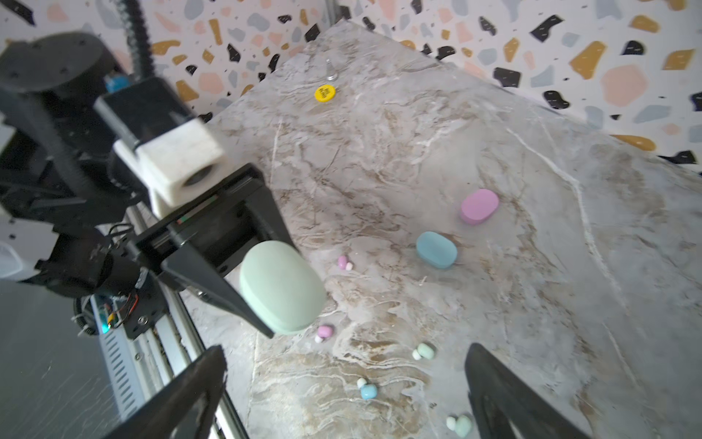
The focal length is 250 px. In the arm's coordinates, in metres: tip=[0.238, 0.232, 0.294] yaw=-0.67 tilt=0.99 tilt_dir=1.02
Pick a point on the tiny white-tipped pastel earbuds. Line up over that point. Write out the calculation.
Tiny white-tipped pastel earbuds: pixel (423, 352)
Spot straight below the gripper: (380, 363)
Error right in the image ≈ 0.058 m
Error up in the image ≈ 0.011 m
Image right, in the arm's axes = (cos(yaw), sin(yaw)) = (cos(-0.67), sin(-0.67)) = (0.784, -0.621)
Image up, in the arm's axes = (-sin(yaw), cos(yaw)) = (0.621, 0.784)
Move = error right × image right + error up × image up = 0.058 × (0.784, -0.621) + 0.011 × (0.621, 0.784) = (0.052, -0.027) m
Target = tip + move = (0.238, 0.232) + (0.052, -0.027) = (0.290, 0.205) m
Distance to move = √(0.052² + (-0.027)²) = 0.059 m
Already lined up (within 0.02 m)? 0.059 ≥ 0.02, so no
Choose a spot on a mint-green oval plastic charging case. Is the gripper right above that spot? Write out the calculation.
Mint-green oval plastic charging case: pixel (280, 284)
Spot straight below the gripper: (380, 363)
Error right in the image ≈ -0.045 m
Error up in the image ≈ 0.038 m
Image right, in the arm's axes = (cos(yaw), sin(yaw)) = (cos(-0.67), sin(-0.67)) = (0.784, -0.621)
Image up, in the arm's axes = (-sin(yaw), cos(yaw)) = (0.621, 0.784)
Move = error right × image right + error up × image up = -0.045 × (0.784, -0.621) + 0.038 × (0.621, 0.784) = (-0.012, 0.058) m
Target = tip + move = (0.238, 0.232) + (-0.012, 0.058) = (0.226, 0.290) m
Distance to move = √((-0.012)² + 0.058²) = 0.059 m
Lined up (within 0.02 m)? 0.059 ≥ 0.02, so no
